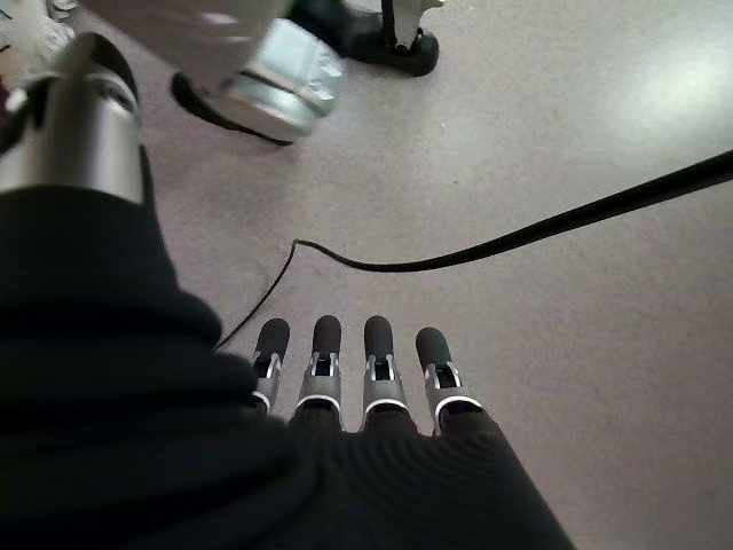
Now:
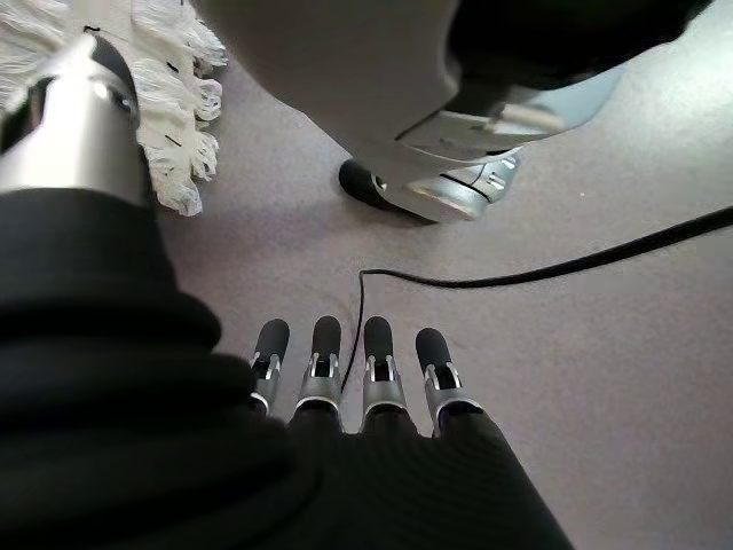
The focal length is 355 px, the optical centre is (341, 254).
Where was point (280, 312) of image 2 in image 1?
hidden
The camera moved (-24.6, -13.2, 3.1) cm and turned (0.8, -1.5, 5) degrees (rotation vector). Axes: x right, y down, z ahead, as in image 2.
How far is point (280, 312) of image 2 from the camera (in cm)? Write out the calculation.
In image 1: hidden, so can't triangulate
Depth by eye ≈ 68.4 cm
